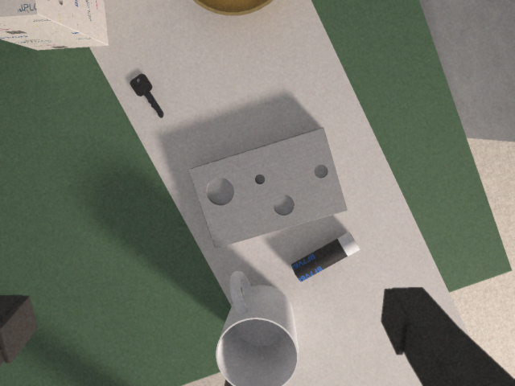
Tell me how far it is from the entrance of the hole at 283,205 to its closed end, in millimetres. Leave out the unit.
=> 5
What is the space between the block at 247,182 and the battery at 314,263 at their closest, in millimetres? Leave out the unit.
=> 25
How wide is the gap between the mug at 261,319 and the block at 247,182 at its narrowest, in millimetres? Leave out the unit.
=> 28
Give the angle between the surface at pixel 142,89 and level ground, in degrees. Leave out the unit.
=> 1
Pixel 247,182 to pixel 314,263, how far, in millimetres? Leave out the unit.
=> 107
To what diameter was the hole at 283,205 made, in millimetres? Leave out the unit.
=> 21
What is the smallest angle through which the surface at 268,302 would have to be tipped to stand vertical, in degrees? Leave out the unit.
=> 2
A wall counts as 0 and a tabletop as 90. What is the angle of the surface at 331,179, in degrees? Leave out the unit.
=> 89
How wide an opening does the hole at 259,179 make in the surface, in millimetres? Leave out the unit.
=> 10
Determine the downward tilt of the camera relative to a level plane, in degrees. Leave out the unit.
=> 80
